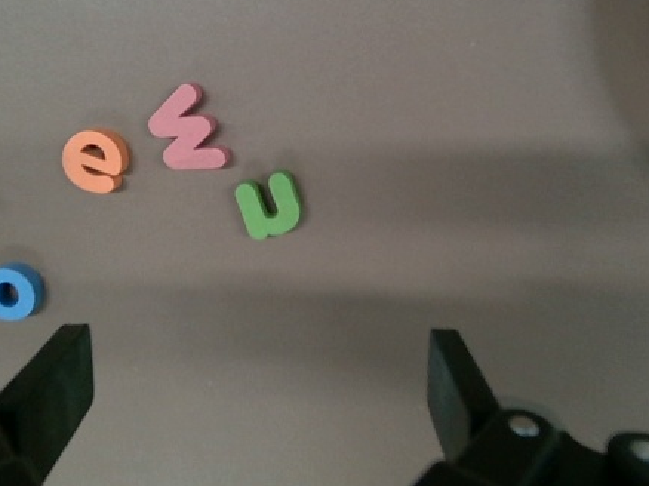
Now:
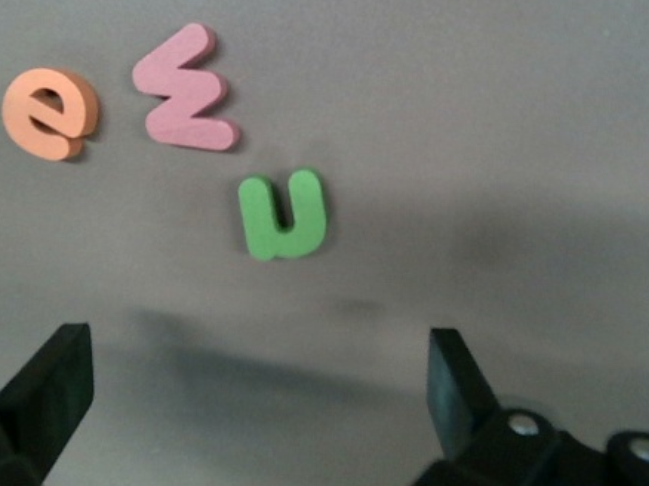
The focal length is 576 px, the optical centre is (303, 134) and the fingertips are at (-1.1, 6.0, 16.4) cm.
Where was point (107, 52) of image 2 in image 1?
[127, 111]
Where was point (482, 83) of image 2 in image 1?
[394, 87]
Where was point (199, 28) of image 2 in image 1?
[188, 87]
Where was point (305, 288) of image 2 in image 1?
[293, 253]
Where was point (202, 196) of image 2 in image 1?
[210, 201]
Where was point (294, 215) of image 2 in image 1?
[276, 204]
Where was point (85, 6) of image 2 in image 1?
[106, 81]
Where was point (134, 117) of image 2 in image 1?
[154, 154]
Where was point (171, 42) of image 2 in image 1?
[171, 99]
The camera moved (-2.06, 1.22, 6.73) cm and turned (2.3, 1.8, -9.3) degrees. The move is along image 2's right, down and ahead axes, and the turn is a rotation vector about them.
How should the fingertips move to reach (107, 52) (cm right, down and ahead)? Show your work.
Match in image 1: (127, 111)
Lens distortion: small
Without the rotation = (127, 111) rotated by (-2.3, -1.8, 9.3) degrees = (112, 104)
Disparity in y = 104 - 52 = 52 px
Pixels from centre = 104 - 134 = -30 px
Depth = (focal length * move down - pixels from centre * move ahead) / disparity = (576 * 1.22 - (-30) * 6.73) / 52 = (702.72 - (-201.9)) / 52 = 904.62 / 52 = 17.4 cm
Right of the camera = (x - centre x) * depth / focal length = (107 - 303) * 17.4 / 576 = -5.9 cm
Down from the camera = (y - centre y) * depth / focal length = (52 - 134) * 17.4 / 576 = -2.5 cm
Offset = (right, down, depth) - fingertips = (-5.9, -2.5, 17.4) - (-1.1, 6.0, 16.4) = (-4.8, -8.5, 1.0) cm
If I closed now, would that point be between the fingertips? no
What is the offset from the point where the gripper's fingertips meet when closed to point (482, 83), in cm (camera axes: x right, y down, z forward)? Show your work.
Match in image 1: (394, 87)
Lens distortion: small
Without the rotation = (394, 87) rotated by (-2.3, -1.8, 9.3) degrees = (380, 124)
Disparity in x = 380 - 482 = -102 px
Pixels from centre = 380 - 303 = 77 px
Depth = (focal length * move right - pixels from centre * move ahead) / disparity = (576 * (-2.06) - 77 * 6.73) / (-102) = (-1186.56 - 518.21) / (-102) = -1704.77 / (-102) = 16.7 cm
Right of the camera = (x - centre x) * depth / focal length = (482 - 303) * 16.7 / 576 = 5.2 cm
Down from the camera = (y - centre y) * depth / focal length = (83 - 134) * 16.7 / 576 = -1.5 cm
Offset = (right, down, depth) - fingertips = (5.2, -1.5, 16.7) - (-1.1, 6.0, 16.4) = (6.3, -7.5, 0.3) cm
If I closed now, would that point be between the fingertips? no
